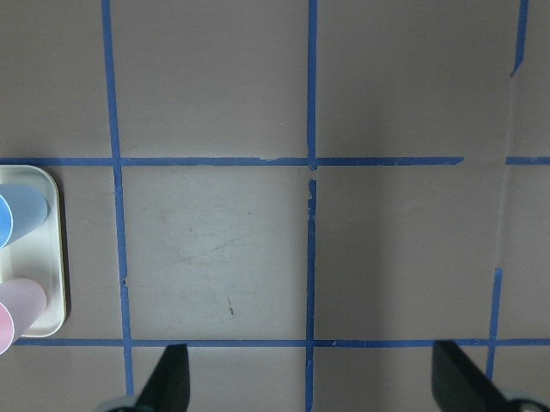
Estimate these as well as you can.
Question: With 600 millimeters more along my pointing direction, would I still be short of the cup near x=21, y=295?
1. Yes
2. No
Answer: 2

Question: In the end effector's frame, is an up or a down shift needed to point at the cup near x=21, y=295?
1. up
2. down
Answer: 2

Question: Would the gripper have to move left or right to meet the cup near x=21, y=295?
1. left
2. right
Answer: 1

